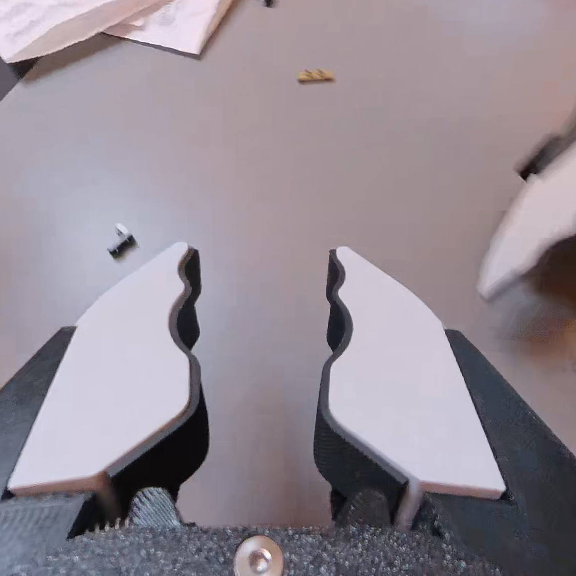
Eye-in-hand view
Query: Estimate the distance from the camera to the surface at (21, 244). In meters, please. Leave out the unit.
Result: 0.225
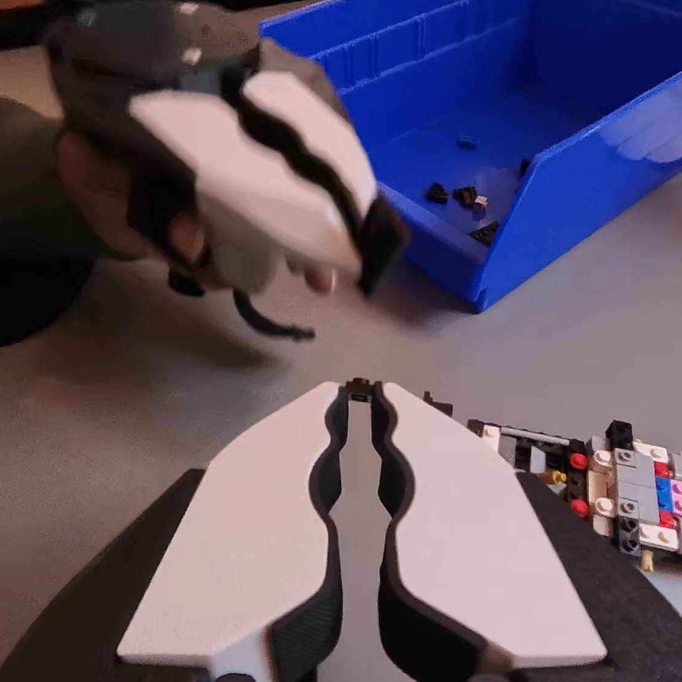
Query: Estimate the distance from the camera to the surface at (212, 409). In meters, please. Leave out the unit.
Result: 0.266
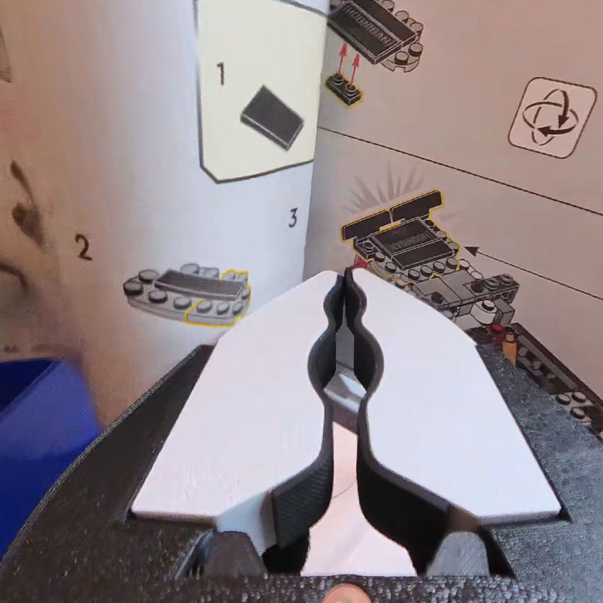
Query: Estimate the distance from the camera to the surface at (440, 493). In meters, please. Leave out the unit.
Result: 0.064
